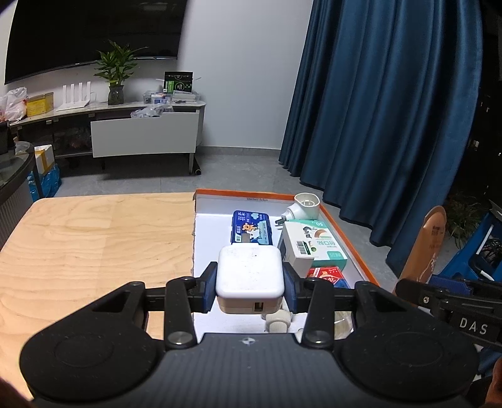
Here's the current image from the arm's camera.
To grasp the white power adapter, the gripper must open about 38 millimeters.
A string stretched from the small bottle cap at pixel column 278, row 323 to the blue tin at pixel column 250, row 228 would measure 160 millimeters.
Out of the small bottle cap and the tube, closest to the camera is the tube.
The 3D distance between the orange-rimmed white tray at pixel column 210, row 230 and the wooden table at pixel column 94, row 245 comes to 194 millimeters.
